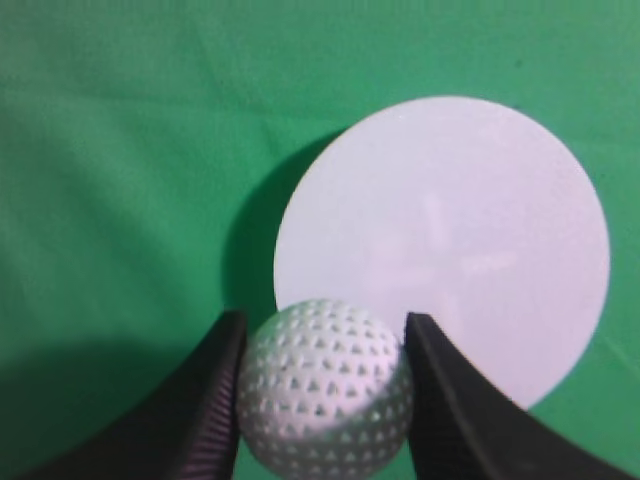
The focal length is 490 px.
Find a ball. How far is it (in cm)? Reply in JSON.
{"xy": [325, 385], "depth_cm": 8.8}
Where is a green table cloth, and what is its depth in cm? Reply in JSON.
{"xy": [119, 179], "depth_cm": 20.0}
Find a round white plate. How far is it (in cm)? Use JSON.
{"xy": [460, 229], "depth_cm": 17.8}
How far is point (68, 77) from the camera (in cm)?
20.2
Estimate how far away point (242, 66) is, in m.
0.19
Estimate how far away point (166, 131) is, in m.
0.20
